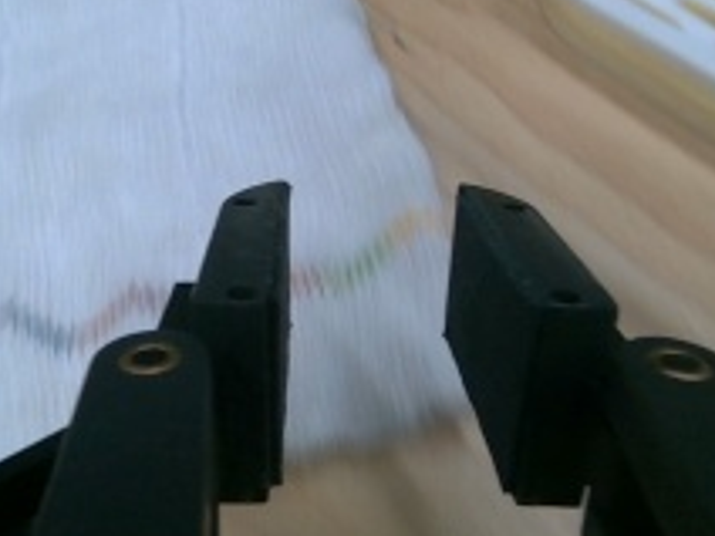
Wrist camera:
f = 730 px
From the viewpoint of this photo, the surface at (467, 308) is 9.5 centimetres away.
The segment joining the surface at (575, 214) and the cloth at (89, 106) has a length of 11.2 centimetres.
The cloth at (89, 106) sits 16.4 centimetres from the camera.
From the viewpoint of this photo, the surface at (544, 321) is 7.5 centimetres away.
